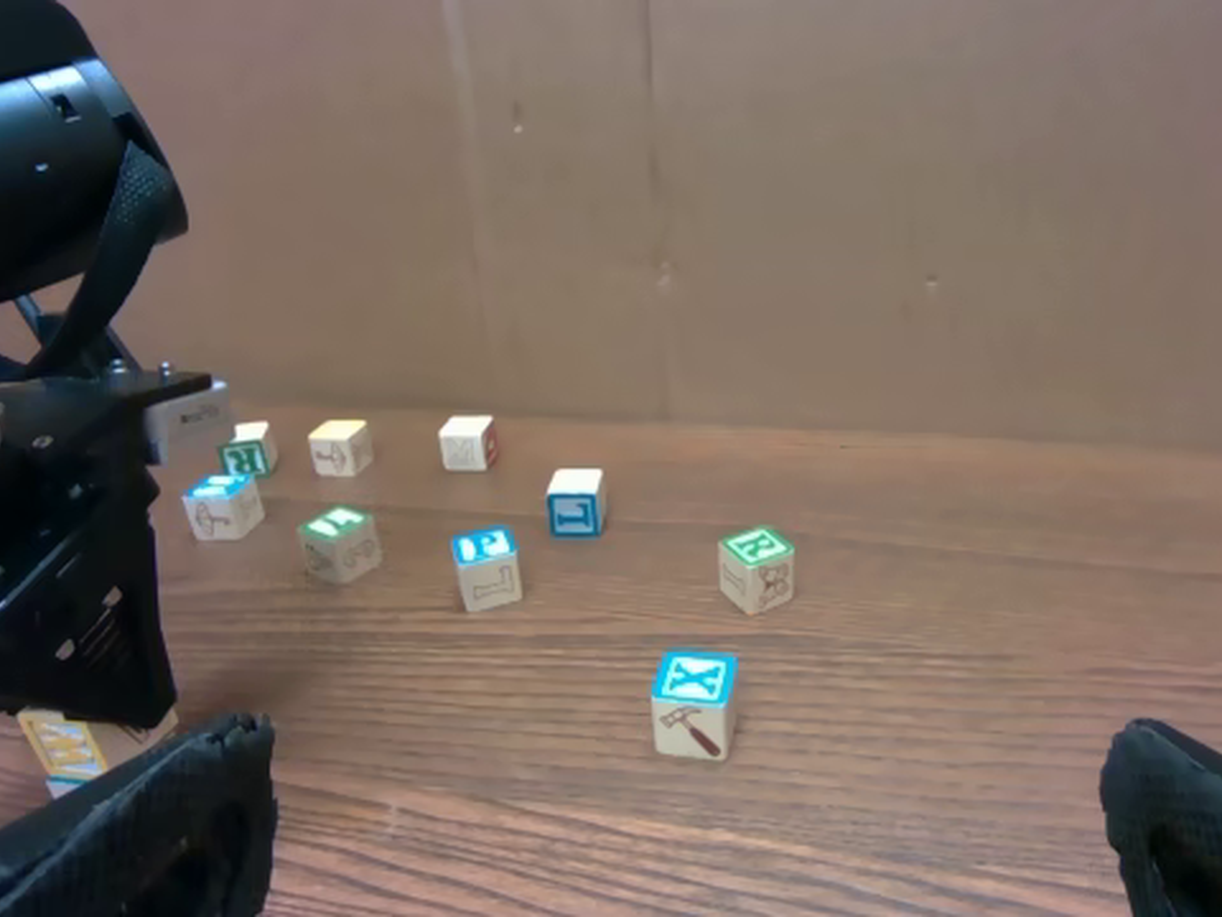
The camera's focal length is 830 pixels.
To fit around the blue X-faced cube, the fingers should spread 3 centimeters.
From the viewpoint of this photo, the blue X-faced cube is 32 centimeters away.
